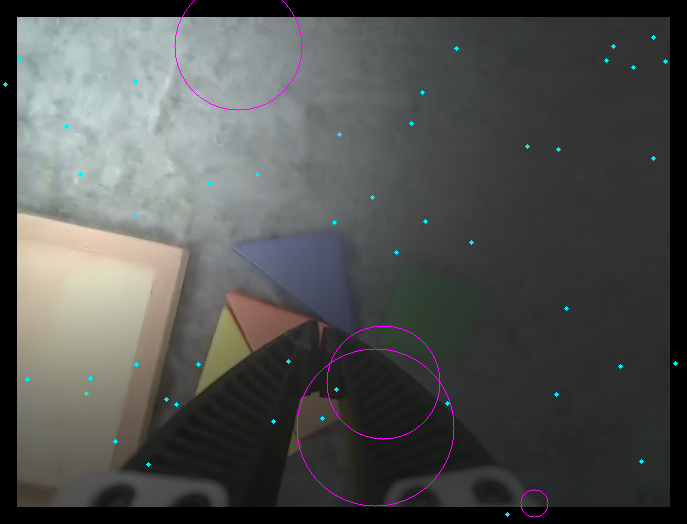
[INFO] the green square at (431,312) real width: 3.7 cm
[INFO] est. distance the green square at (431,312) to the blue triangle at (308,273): 5.4 cm
